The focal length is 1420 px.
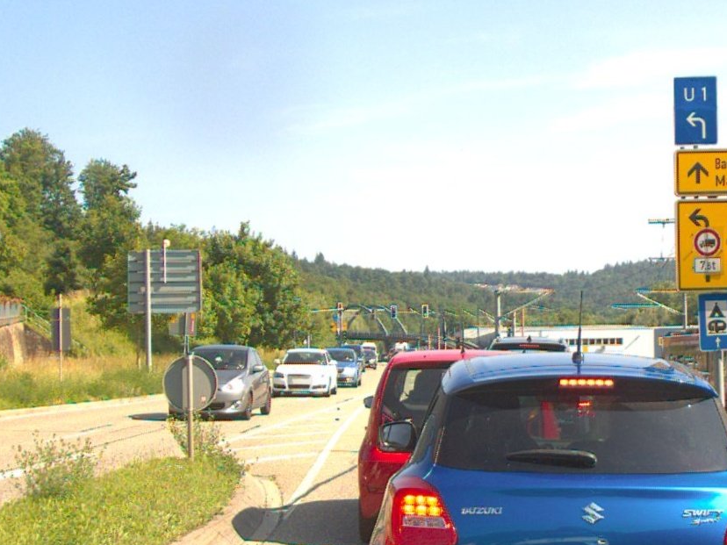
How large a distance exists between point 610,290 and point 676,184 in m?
1.65

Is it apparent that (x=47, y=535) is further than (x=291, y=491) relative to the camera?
No

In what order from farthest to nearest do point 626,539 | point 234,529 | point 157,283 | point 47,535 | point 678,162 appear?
point 157,283 > point 678,162 > point 234,529 > point 47,535 > point 626,539

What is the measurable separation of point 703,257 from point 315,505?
304 inches

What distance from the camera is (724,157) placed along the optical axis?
62.4 feet

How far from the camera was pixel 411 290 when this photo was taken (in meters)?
5.34

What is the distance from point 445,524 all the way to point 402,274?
2.99ft

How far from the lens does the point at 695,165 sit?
19.1 metres

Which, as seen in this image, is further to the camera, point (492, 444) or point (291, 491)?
point (291, 491)

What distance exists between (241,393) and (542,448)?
22.9 metres

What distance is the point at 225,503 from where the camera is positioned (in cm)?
1217

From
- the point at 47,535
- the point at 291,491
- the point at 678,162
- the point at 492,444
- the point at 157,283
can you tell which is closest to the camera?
the point at 492,444

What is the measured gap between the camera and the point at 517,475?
528 cm

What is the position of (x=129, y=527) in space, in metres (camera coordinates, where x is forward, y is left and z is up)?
(10.43, 1.70, -1.77)

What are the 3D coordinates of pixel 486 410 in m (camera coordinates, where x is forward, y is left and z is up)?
(5.26, -0.46, -0.49)

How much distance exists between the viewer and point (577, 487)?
16.9 feet

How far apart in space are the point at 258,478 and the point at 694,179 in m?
7.26

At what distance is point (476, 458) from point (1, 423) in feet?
77.7

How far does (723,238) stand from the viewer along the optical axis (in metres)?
19.0

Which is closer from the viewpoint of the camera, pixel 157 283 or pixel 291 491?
pixel 291 491

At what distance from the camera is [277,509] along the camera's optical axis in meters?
13.2

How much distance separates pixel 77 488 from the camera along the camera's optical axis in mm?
11968

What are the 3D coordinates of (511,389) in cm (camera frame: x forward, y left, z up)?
(550, -58, -44)
